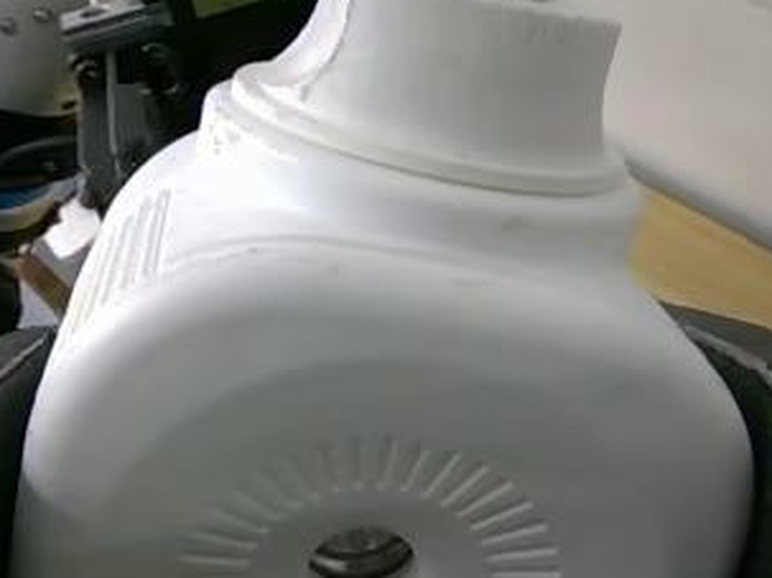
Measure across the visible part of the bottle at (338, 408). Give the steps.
Real size ~ 5.4 cm
Opposite edges: (61, 341), (747, 507)
Size in pixels = sqrt((747 - 61)**2 + (507 - 341)**2) = 706 px
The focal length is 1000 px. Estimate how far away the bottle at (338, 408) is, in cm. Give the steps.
Distance = focal length * real size / size in pixels = 1000 * 5.4 / 706 = 7.6 cm
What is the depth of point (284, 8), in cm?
21.5
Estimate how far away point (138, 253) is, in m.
0.077
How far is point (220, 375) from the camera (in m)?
0.069
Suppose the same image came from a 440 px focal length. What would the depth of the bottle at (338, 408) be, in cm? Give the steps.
Distance = focal length * real size / size in pixels = 440 * 5.4 / 706 = 3.4 cm
